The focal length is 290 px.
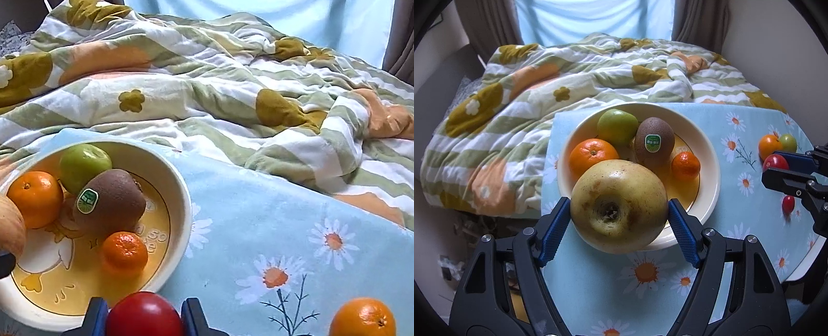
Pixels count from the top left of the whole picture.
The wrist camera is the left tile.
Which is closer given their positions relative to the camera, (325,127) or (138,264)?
(138,264)

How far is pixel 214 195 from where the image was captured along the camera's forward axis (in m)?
0.29

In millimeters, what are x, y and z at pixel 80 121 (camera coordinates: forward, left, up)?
(683, 311, 130)

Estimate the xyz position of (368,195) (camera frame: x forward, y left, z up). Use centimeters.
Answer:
(51.8, -32.5, -3.5)

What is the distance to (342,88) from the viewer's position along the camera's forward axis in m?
0.80

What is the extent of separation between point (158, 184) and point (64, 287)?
0.13 meters

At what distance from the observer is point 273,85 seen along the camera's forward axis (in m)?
0.82

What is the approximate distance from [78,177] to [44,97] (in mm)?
584

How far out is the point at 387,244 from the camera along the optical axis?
261 mm

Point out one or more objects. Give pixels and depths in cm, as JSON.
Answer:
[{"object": "tablecloth", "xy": [308, 252], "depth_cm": 25.1}, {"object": "shiny red tomato", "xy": [145, 331], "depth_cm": 9.0}, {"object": "bowl", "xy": [180, 214], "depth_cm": 24.2}]

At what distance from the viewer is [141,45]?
78.6cm

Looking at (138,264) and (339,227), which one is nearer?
(138,264)

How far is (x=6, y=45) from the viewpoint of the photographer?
38.47 inches

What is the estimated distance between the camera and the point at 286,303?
0.710 ft

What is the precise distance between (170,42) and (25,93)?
17.85 inches

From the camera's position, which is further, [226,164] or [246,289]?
[226,164]

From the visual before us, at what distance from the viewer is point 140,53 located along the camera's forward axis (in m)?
0.80

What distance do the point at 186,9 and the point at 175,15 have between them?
0.230ft
